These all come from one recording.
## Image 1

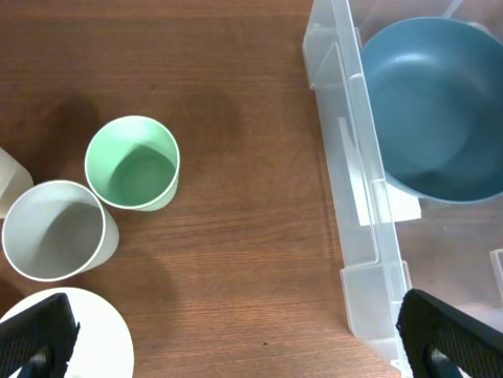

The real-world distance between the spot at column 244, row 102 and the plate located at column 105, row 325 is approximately 27 centimetres.
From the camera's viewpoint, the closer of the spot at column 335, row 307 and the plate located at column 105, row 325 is the plate located at column 105, row 325.
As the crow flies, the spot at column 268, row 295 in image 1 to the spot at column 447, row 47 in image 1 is 34 centimetres.
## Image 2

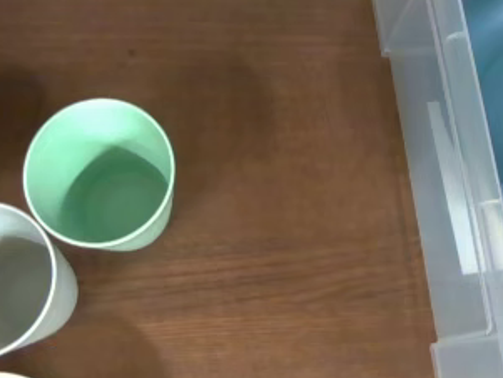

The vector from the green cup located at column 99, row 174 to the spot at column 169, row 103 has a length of 7 centimetres.
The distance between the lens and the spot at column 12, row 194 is 36 centimetres.
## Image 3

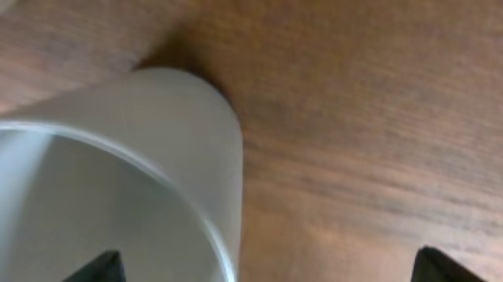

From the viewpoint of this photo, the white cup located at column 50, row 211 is 14 centimetres away.
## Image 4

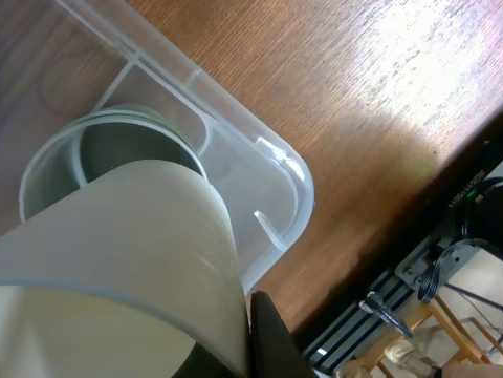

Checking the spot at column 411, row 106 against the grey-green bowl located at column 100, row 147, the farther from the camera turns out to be the spot at column 411, row 106.
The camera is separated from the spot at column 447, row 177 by 33 centimetres.
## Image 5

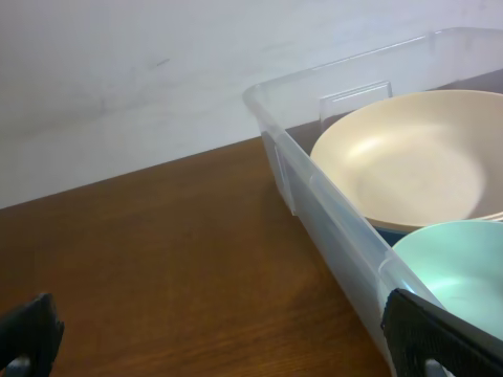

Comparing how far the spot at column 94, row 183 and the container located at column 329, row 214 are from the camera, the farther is the spot at column 94, row 183.
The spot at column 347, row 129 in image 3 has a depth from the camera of 16 centimetres.
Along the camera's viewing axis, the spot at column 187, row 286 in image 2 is 35 centimetres out.
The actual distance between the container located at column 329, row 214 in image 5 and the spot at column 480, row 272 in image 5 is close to 13 centimetres.
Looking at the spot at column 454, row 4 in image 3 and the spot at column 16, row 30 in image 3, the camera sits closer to the spot at column 454, row 4 in image 3.
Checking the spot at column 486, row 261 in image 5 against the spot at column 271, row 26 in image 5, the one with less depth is the spot at column 486, row 261 in image 5.
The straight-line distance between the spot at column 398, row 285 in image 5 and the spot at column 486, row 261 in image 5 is 14 centimetres.
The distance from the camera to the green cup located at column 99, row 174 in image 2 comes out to 36 centimetres.
